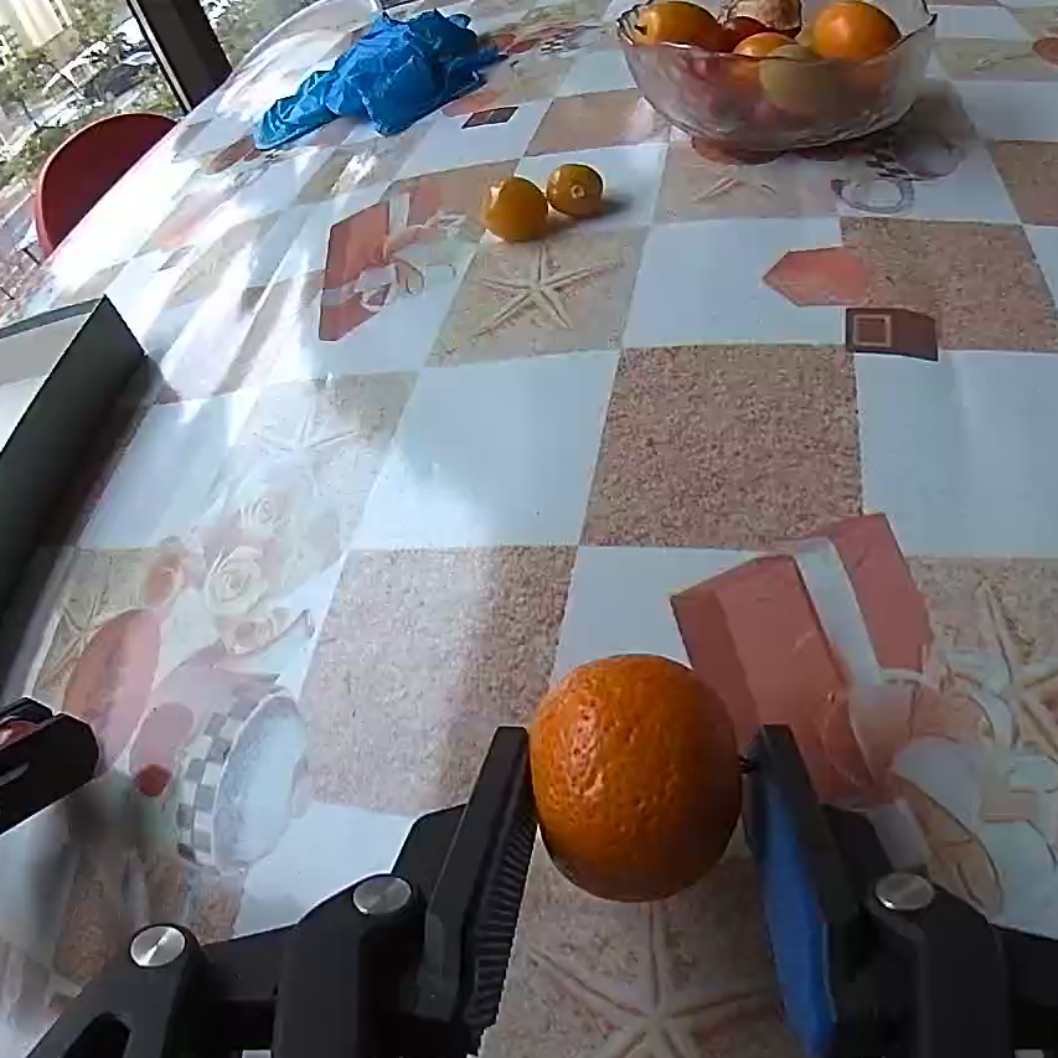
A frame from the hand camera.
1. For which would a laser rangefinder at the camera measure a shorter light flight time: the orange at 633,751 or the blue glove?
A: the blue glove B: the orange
B
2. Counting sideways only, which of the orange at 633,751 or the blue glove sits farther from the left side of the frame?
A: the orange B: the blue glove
A
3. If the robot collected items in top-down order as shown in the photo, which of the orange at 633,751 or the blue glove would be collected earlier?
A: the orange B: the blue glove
B
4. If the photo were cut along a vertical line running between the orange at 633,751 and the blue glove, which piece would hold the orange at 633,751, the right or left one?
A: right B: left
A
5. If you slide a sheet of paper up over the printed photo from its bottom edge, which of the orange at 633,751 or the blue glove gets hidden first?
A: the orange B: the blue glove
A
